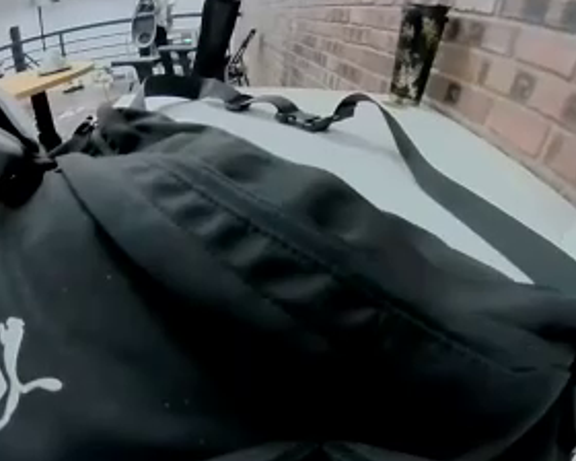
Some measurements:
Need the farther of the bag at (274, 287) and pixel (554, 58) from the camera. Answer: pixel (554, 58)
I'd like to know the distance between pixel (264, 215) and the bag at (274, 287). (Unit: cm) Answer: 3.0
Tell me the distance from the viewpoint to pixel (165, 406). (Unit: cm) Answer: 8.7
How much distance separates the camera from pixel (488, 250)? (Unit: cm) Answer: 21.4
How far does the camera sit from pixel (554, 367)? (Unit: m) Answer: 0.072
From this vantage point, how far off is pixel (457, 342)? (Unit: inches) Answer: 3.1
